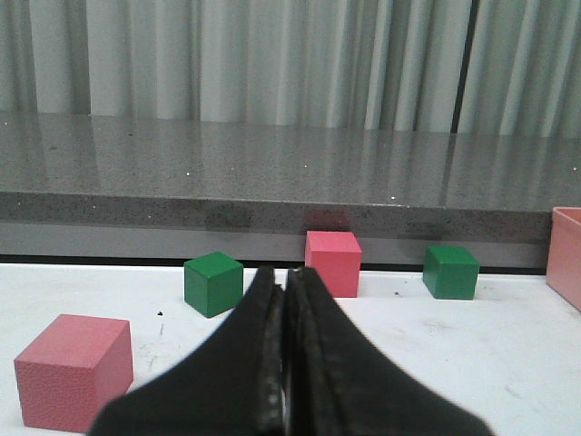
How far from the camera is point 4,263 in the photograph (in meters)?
0.573

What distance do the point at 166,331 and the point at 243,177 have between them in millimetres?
276

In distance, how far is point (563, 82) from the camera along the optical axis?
1.181 meters

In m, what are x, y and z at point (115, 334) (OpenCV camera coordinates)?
(-0.136, 0.107, 0.349)

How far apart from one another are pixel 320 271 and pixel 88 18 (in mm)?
903

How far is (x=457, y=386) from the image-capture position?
399mm

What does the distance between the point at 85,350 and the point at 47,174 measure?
14.73 inches

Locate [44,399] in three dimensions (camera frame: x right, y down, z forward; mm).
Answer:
(-177, 145, 323)

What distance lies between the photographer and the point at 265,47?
44.69 inches

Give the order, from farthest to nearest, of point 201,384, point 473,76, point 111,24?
1. point 473,76
2. point 111,24
3. point 201,384

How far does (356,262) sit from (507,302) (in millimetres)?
195

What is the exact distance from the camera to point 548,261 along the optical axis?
0.587m

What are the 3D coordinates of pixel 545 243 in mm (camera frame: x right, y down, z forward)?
(341, 62, 604)

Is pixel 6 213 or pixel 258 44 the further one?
pixel 258 44

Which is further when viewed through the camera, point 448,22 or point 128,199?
point 448,22

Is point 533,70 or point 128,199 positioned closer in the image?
point 128,199

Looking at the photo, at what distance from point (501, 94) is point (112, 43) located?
1.009m

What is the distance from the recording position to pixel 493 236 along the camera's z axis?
596 mm

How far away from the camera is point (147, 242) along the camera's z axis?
58.4 cm

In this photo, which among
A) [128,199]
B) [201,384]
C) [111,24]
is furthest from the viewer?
[111,24]

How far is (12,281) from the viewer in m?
0.531

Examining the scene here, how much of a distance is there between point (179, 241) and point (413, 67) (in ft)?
2.748

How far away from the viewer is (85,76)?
1.132 meters
